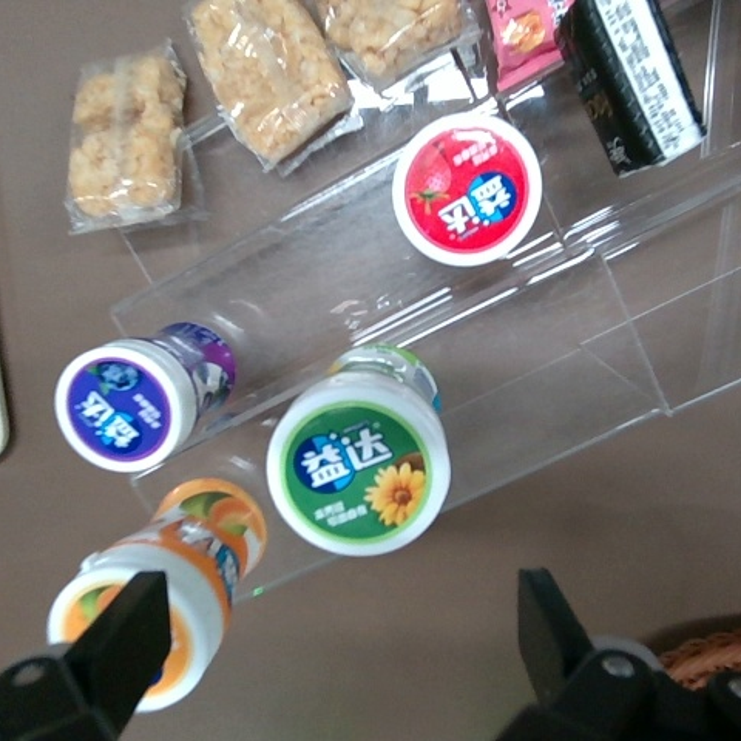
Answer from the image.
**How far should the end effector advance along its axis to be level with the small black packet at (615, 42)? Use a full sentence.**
The fingertips would draw even with the small black packet after a forward move of 9.5 cm.

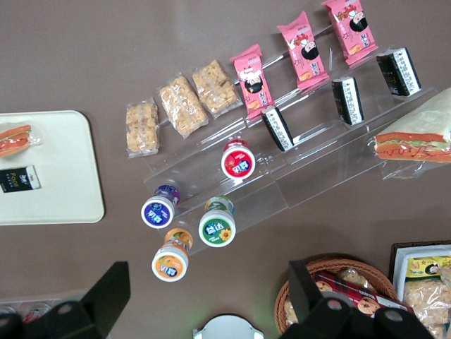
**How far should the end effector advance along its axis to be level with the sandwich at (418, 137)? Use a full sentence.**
The fingertips would draw even with the sandwich at (418, 137) after a forward move of 22.1 cm.

